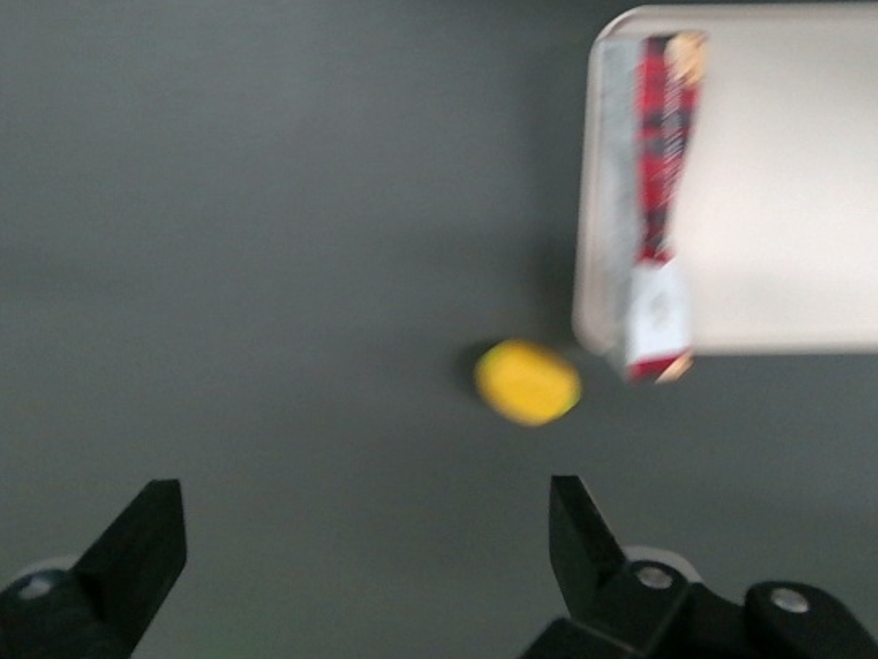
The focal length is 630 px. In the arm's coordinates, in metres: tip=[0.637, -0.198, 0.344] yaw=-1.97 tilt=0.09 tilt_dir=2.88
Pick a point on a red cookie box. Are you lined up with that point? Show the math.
Red cookie box: pixel (661, 190)
Going straight down, the gripper lands at: (384, 238)
Error right in the picture ≈ 0.207 m
Error up in the picture ≈ 0.037 m
Picture right, in the arm's axes = (cos(yaw), sin(yaw)) = (cos(-1.97), sin(-1.97)) = (-0.389, -0.921)
Picture up, in the arm's axes = (-sin(yaw), cos(yaw)) = (0.921, -0.389)
Move = error right × picture right + error up × picture up = 0.207 × (-0.389, -0.921) + 0.037 × (0.921, -0.389) = (-0.046, -0.205) m
Target = tip + move = (0.637, -0.198) + (-0.046, -0.205) = (0.591, -0.403) m
Length of the move = √((-0.046)² + (-0.205)²) = 0.210 m
Lined up (within 0.02 m)? 0.210 ≥ 0.02, so no
